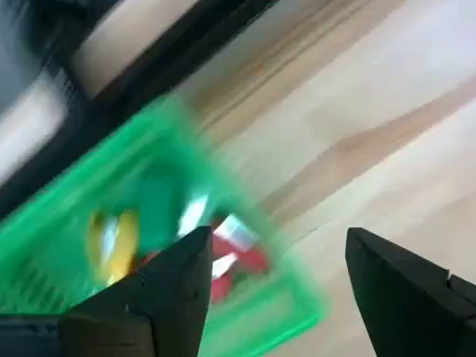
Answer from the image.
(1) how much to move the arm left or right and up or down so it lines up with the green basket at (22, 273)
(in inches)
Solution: left by 5.3 inches / down by 2.2 inches
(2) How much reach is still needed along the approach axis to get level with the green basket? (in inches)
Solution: 2.8 inches
